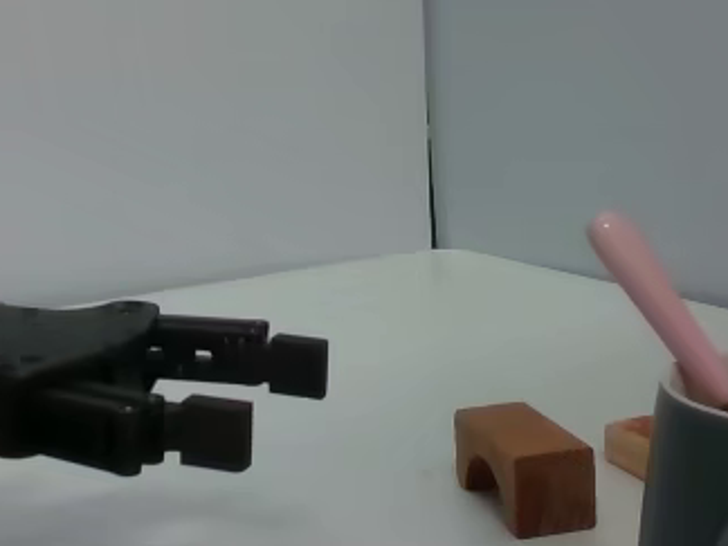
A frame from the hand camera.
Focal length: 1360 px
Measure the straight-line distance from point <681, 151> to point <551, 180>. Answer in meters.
Roughly 0.117 m.
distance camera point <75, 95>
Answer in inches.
Roughly 33.6 in.
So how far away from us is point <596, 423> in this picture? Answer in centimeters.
Roughly 59.4 cm.
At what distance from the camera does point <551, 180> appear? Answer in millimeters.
Roughly 901 mm.
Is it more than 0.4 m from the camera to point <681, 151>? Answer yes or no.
Yes.
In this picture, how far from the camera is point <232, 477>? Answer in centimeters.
Roughly 54.4 cm.
